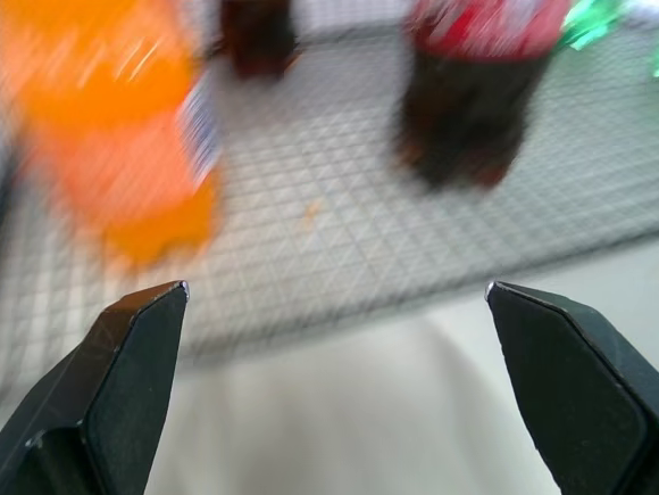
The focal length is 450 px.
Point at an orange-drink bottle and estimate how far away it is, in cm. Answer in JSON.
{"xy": [103, 76], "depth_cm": 13.3}
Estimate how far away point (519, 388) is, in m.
0.09
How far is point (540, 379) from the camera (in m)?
0.08
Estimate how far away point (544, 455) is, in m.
0.08
